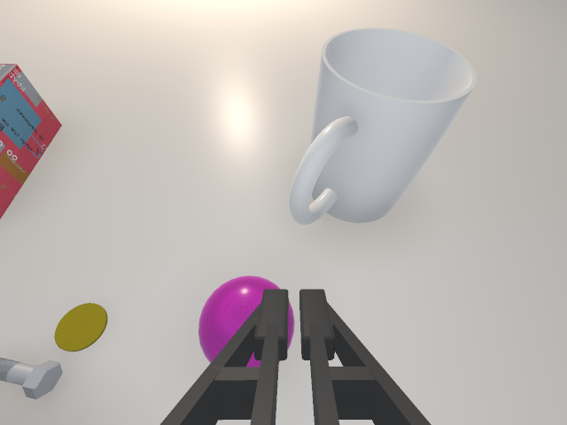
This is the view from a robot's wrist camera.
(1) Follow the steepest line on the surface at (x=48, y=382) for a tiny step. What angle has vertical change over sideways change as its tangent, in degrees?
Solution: 90°.
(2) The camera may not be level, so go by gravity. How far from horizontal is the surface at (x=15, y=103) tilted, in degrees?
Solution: 90°.
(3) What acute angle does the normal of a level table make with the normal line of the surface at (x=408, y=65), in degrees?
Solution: 90°.
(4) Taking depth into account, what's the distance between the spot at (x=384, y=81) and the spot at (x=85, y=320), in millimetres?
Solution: 218 millimetres.
